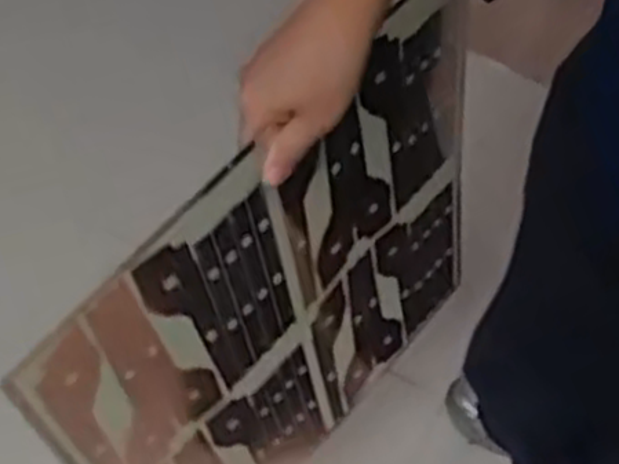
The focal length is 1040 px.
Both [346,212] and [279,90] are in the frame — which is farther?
[346,212]

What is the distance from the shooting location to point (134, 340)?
625 millimetres

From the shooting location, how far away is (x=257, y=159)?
61.7 centimetres

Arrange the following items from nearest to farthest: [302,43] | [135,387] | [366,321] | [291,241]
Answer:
[302,43], [135,387], [291,241], [366,321]

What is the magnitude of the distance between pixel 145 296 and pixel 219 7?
59.90 inches

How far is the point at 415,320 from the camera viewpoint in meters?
1.013

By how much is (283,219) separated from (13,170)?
68.28 inches

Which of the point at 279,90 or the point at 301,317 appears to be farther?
the point at 301,317

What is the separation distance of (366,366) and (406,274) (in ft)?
0.359

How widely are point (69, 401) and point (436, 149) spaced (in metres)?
0.374

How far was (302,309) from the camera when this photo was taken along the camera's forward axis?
0.791m

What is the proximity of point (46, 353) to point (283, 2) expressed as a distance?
1582 millimetres

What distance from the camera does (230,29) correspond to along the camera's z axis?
2102 mm

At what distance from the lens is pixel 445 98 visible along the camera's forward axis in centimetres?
80.5

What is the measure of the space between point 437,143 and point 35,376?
40.1cm

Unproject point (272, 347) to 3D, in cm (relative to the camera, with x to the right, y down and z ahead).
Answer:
(-2.8, 8.8, 78.3)

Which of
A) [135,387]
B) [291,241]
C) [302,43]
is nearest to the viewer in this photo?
[302,43]

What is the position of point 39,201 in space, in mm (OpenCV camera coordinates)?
(-635, -71, 2420)

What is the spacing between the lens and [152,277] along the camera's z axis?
60.4 cm

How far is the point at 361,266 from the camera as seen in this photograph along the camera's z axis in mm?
852

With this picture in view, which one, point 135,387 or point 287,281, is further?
point 287,281

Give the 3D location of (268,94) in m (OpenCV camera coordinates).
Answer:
(-0.024, -0.079, 0.598)

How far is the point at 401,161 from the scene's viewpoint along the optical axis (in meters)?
0.800
